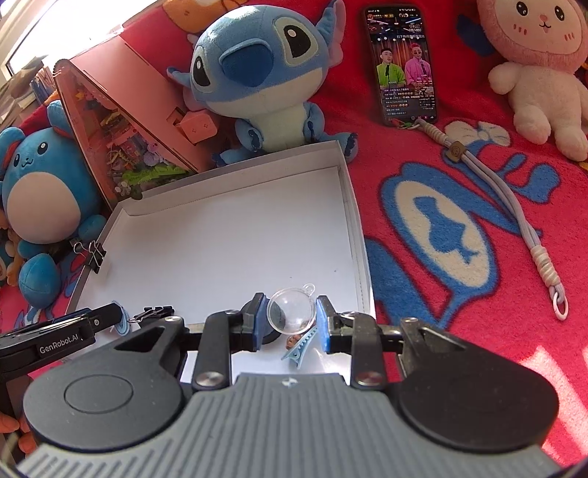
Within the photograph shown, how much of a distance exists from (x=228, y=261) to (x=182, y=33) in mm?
298

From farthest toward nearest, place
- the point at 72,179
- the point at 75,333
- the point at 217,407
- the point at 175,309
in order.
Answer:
the point at 72,179 > the point at 175,309 > the point at 75,333 > the point at 217,407

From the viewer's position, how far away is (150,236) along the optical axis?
0.296 m

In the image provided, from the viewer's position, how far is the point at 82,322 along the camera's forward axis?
142mm

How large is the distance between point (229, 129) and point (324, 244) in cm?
17.7

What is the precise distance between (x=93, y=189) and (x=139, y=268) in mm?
166

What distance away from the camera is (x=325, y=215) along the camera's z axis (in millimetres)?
241

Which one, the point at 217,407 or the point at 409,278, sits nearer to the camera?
the point at 217,407

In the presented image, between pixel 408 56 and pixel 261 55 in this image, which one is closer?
pixel 261 55

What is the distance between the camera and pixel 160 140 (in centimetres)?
26.4

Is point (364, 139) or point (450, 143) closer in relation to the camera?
point (450, 143)

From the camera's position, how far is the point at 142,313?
0.680 ft

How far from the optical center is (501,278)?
0.156 m

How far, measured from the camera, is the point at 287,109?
0.255 meters

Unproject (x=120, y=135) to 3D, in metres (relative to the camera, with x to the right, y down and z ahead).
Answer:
(-0.208, -0.121, 0.273)

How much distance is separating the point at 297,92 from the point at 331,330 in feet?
0.730

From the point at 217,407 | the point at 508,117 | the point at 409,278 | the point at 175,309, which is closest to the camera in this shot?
the point at 217,407

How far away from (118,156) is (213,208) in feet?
0.513

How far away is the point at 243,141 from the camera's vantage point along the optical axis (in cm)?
27.9

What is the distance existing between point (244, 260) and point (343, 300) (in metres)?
0.094

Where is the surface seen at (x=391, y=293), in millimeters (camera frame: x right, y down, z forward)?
(72, 42, 182)

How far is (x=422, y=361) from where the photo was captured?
6.0cm

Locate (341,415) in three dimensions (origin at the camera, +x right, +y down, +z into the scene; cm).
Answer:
(1.0, 3.6, 4.5)
